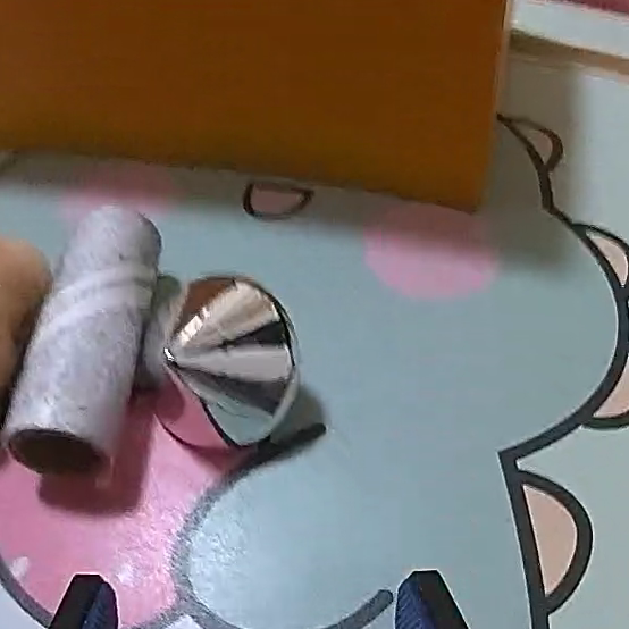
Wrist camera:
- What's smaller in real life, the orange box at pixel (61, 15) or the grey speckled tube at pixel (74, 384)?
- The grey speckled tube.
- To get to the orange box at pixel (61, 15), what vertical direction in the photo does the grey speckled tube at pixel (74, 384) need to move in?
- Up.
